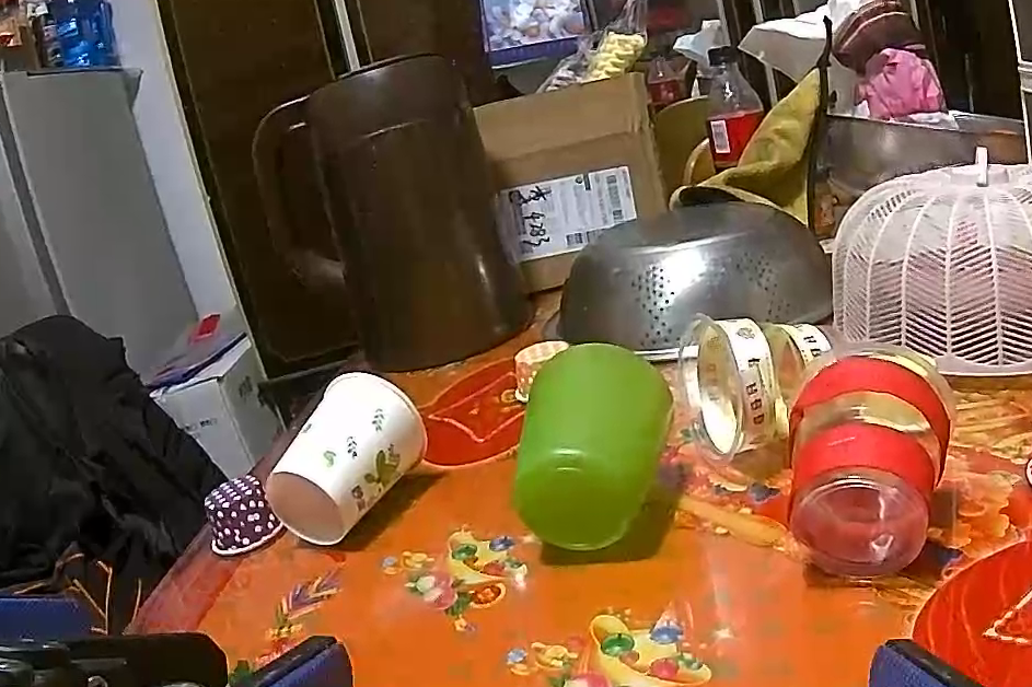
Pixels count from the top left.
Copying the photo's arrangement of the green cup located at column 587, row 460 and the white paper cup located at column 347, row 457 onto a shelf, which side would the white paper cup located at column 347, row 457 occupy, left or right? Left
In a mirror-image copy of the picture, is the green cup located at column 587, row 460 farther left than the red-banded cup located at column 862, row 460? No
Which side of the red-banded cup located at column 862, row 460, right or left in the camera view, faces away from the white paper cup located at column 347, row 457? Right
